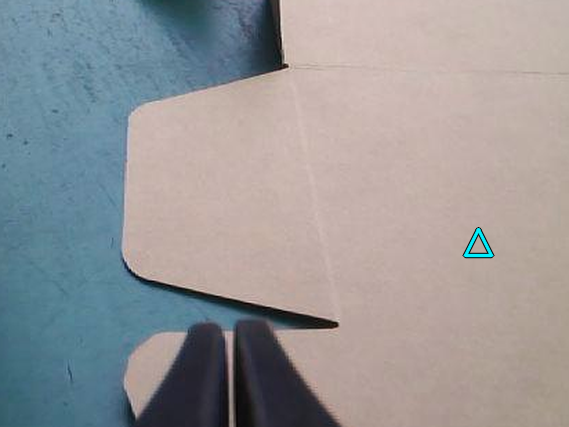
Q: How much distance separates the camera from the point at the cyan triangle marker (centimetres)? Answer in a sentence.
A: The distance from the camera to the point at the cyan triangle marker is 34.9 cm.
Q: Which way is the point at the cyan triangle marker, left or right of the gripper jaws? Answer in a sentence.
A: To center on the point at the cyan triangle marker, the arm must translate right.
